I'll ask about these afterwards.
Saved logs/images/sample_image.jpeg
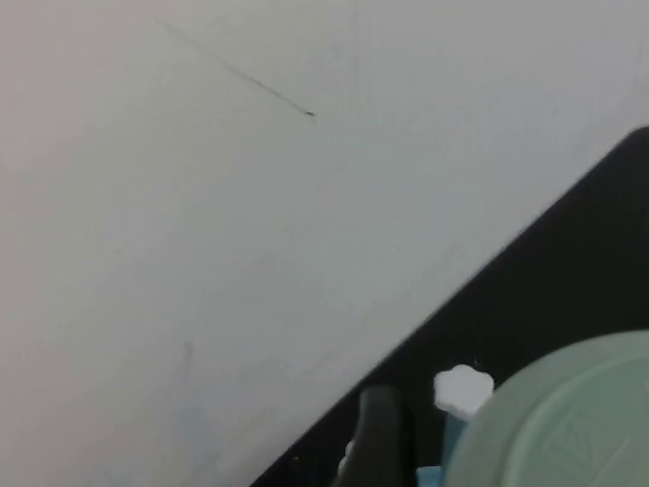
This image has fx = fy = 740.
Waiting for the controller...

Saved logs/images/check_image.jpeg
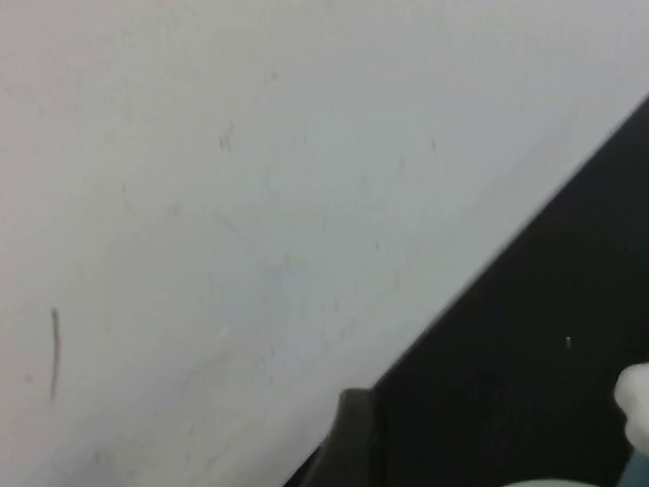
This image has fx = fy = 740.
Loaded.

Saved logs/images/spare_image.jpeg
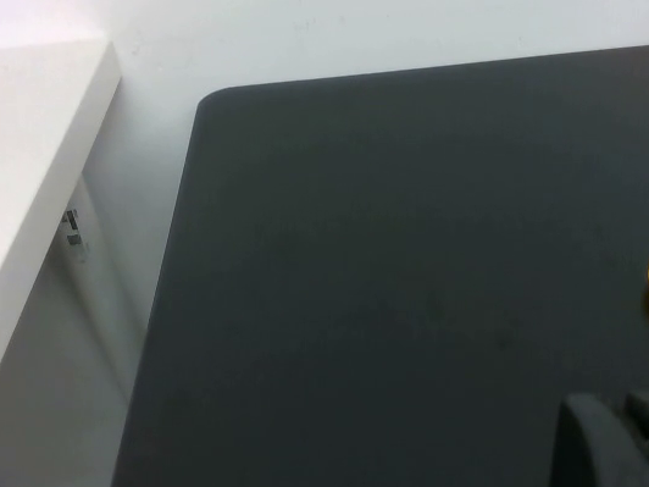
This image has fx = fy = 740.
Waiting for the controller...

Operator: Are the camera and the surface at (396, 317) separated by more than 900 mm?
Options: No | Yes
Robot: No
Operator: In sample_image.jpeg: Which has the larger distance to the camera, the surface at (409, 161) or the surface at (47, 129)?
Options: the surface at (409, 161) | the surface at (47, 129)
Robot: the surface at (409, 161)
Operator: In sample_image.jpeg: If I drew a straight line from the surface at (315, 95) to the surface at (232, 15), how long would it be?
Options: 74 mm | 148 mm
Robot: 74 mm
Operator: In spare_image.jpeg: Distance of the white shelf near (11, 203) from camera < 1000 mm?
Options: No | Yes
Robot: Yes
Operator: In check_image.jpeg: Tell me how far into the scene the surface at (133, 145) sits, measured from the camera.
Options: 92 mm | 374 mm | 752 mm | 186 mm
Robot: 186 mm
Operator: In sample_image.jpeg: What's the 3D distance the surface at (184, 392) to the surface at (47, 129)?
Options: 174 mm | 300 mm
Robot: 174 mm
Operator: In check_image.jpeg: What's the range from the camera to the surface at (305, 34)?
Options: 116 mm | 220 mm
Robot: 220 mm
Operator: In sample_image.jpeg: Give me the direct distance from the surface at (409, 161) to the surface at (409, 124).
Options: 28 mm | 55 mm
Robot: 28 mm
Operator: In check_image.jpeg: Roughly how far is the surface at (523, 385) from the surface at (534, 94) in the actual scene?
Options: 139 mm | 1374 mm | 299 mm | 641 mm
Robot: 139 mm
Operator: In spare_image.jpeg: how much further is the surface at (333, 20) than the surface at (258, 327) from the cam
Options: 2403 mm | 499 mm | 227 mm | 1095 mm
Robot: 227 mm
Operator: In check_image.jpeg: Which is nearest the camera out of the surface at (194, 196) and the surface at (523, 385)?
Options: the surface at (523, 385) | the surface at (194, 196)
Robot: the surface at (194, 196)
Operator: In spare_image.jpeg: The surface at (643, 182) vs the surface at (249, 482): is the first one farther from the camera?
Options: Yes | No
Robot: Yes
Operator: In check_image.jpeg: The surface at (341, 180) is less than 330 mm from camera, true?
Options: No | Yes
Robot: Yes
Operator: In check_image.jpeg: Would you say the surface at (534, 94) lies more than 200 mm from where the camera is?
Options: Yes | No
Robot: Yes
